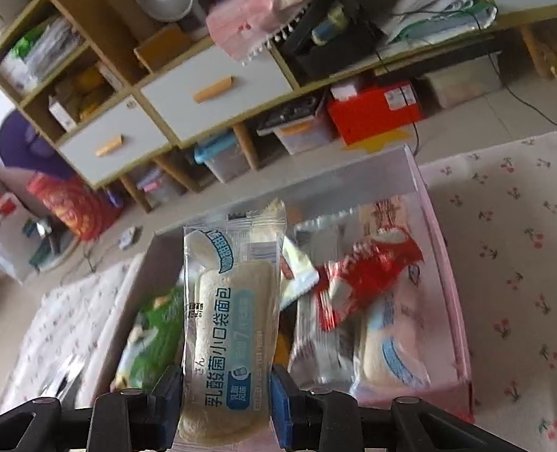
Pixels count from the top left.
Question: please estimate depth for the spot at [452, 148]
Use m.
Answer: The depth is 0.838 m.

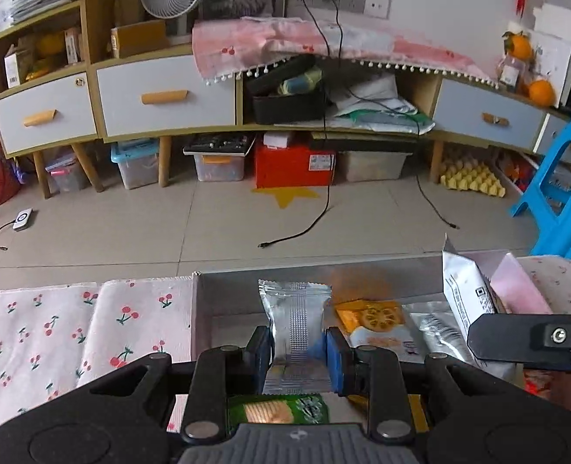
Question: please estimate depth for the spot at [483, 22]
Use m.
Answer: The depth is 0.850 m.

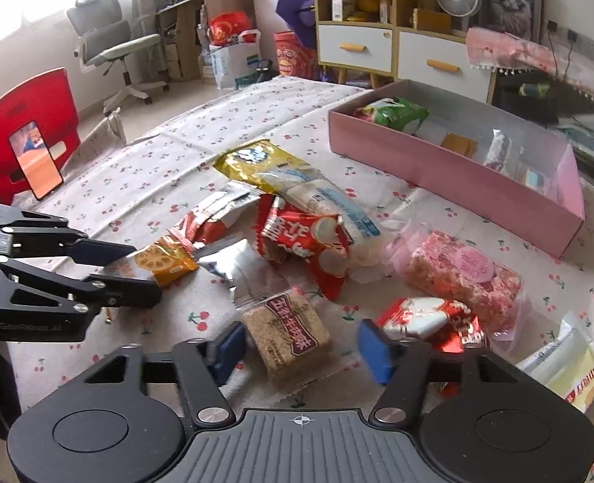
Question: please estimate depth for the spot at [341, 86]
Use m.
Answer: The depth is 0.488 m.

